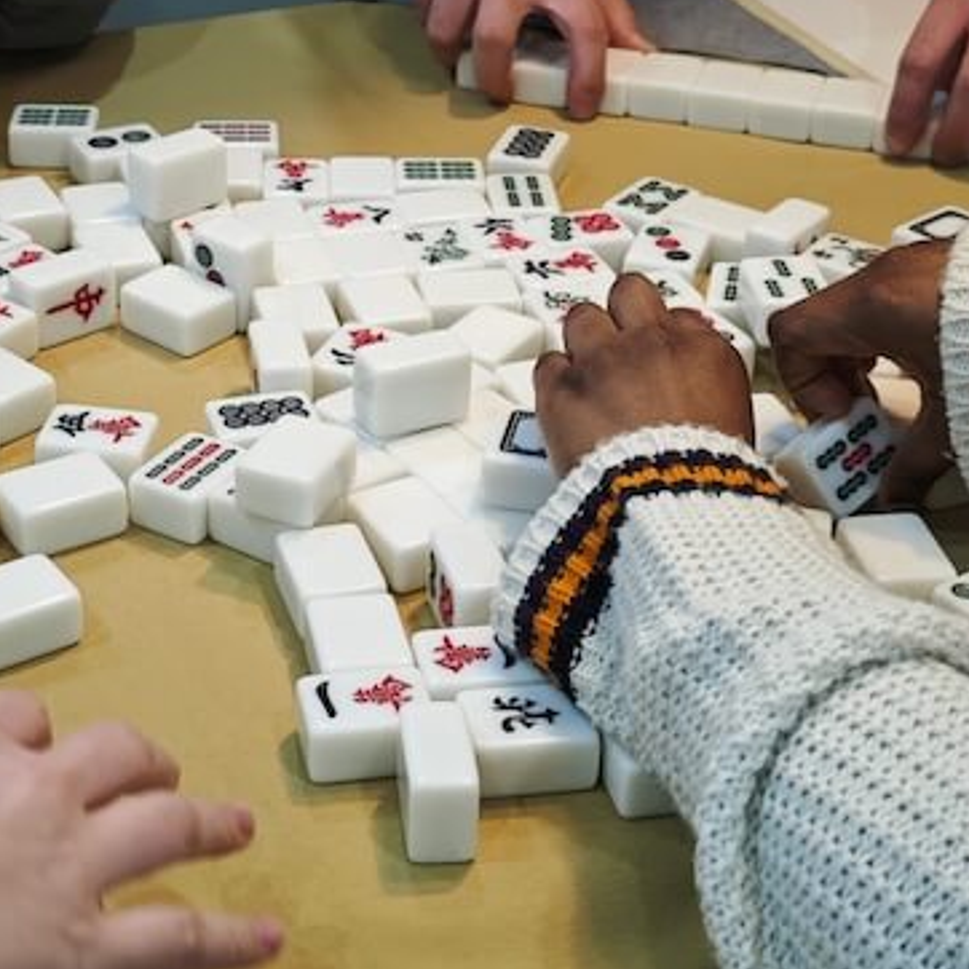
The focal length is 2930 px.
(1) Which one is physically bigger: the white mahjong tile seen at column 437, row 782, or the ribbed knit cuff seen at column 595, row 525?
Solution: ribbed knit cuff
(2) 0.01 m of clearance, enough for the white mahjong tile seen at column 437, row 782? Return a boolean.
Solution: False
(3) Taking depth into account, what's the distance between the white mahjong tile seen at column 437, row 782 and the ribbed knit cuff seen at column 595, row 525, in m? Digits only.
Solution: 0.106
